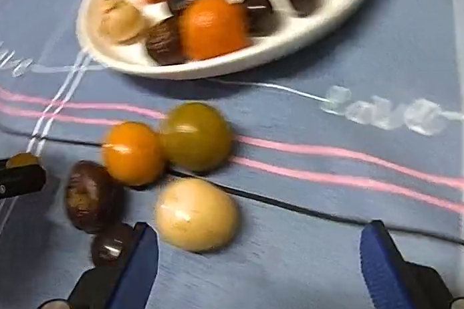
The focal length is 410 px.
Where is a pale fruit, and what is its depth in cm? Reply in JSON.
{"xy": [198, 214], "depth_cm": 18.7}
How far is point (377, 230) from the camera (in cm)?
11.0
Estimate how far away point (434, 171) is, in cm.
19.2
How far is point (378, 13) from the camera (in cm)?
26.8
